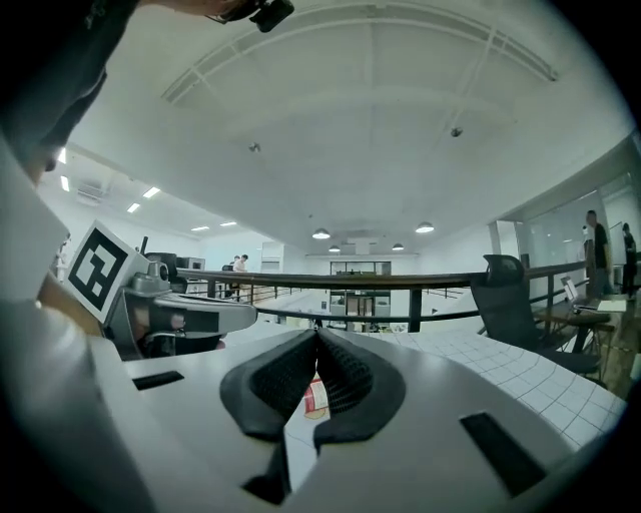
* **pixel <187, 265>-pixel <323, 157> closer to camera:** pixel <187, 265>
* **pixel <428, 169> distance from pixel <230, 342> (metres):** 4.3
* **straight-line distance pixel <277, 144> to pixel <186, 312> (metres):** 3.4
